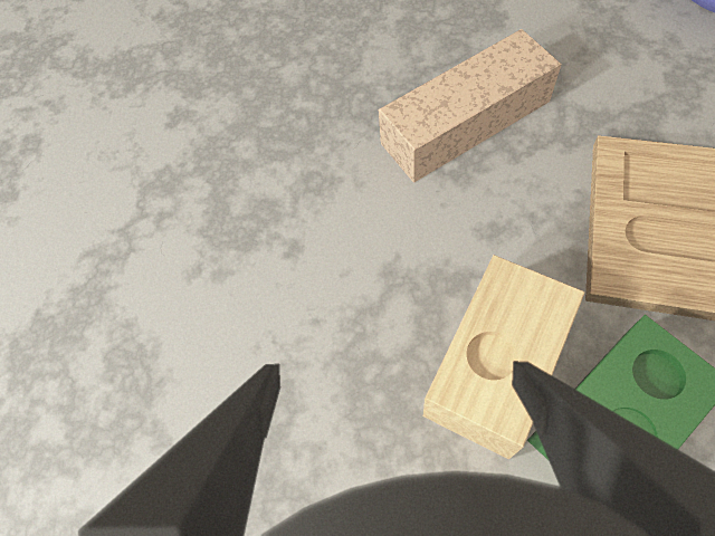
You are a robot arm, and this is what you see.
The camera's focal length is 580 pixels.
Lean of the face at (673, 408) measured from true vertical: 90°
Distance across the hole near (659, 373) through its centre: 25 mm
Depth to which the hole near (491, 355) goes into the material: 6 mm
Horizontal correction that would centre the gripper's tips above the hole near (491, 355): 59 mm
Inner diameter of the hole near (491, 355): 24 mm
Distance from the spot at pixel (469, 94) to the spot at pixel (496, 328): 154 mm
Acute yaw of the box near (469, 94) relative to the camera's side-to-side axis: 33°
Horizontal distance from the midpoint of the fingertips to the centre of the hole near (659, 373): 129 mm
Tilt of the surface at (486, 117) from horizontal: 90°
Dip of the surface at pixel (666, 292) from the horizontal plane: 0°
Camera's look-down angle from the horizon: 64°
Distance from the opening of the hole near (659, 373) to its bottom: 7 mm
